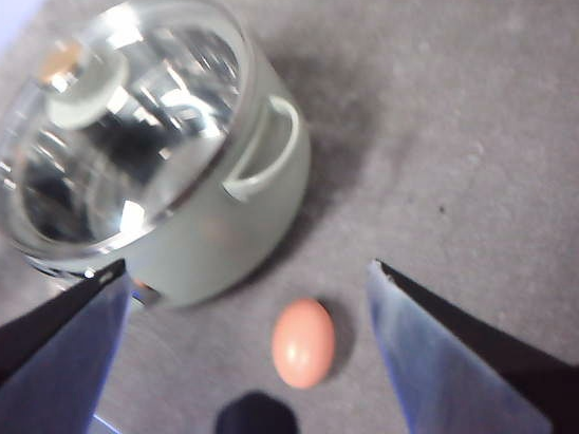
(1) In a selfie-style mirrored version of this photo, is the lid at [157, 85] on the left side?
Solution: no
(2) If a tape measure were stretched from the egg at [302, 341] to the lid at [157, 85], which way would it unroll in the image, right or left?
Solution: left
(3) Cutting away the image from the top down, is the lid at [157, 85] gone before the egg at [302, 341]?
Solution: yes
